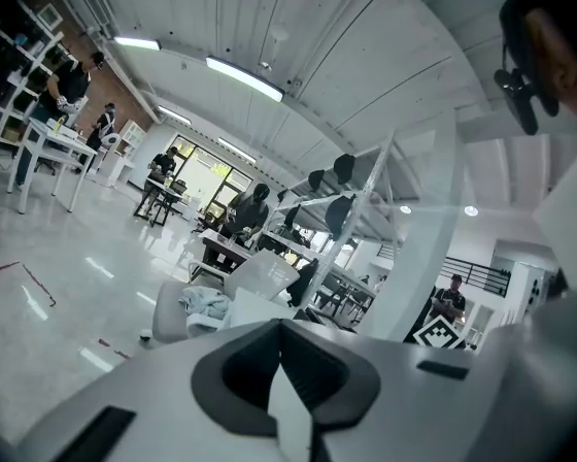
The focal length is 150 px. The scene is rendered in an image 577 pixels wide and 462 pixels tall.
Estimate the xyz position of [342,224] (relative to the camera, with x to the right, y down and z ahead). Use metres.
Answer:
(0.291, -0.038, 0.823)

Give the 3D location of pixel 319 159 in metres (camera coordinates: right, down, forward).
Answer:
(0.678, -1.531, 3.189)

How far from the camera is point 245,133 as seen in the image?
3.499 m

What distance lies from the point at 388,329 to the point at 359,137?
2454 mm

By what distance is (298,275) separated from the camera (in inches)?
29.18

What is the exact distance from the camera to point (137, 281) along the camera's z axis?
1.005 m

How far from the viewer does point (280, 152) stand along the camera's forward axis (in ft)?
12.081

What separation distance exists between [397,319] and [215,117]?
4.811m

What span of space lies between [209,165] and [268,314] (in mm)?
4574

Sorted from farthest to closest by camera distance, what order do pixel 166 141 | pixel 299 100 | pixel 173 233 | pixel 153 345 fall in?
pixel 166 141 → pixel 173 233 → pixel 299 100 → pixel 153 345

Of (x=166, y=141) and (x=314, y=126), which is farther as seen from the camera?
(x=166, y=141)

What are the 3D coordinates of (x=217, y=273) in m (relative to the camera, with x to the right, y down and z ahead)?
(-0.499, 0.301, 1.010)

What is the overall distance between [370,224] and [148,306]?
185.1 cm

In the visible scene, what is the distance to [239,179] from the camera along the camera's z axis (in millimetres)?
4136

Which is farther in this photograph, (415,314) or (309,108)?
(309,108)

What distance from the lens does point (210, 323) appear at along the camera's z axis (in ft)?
1.535

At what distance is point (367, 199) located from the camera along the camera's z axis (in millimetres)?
798

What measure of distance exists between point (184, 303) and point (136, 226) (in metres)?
2.307

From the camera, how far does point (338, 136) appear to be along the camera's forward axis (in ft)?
7.373

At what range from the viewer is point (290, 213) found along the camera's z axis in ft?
4.991

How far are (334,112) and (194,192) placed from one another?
386.6 cm

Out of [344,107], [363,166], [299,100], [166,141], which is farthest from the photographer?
[166,141]

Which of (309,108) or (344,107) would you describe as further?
(309,108)
